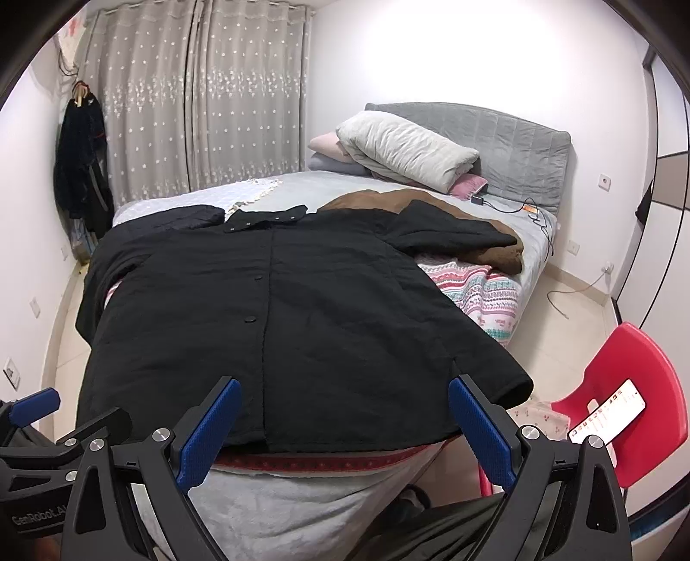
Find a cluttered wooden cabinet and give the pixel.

Not in this picture

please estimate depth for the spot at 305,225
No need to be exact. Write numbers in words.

Sixty-two centimetres

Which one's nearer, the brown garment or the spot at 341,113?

The brown garment

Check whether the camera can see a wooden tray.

No

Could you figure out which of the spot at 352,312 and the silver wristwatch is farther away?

No silver wristwatch in this image

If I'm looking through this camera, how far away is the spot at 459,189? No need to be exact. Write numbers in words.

One hundred thirty-two centimetres

